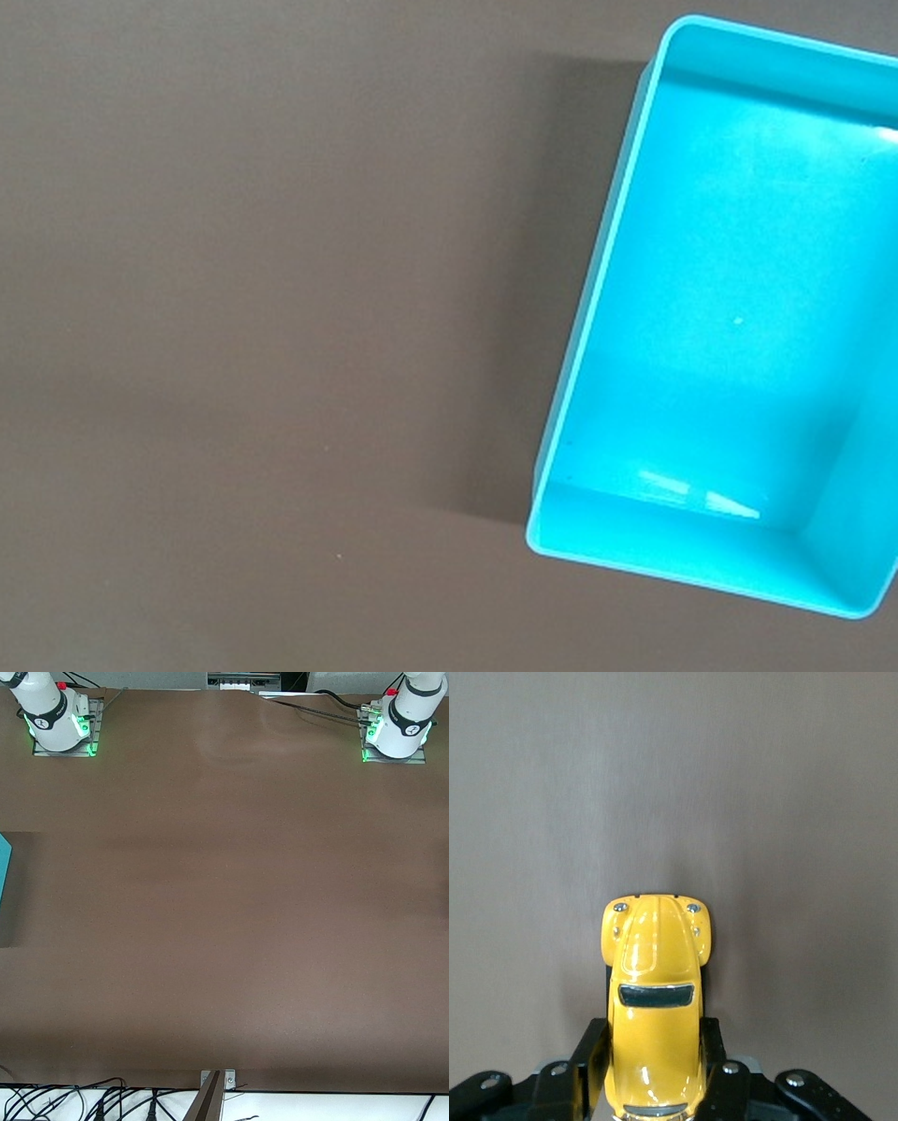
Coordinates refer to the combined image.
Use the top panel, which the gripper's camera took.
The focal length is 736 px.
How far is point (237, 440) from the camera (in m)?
0.585
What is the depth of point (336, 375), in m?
0.560
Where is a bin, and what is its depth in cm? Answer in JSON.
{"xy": [589, 423], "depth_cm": 55.8}
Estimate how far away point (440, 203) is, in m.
0.507
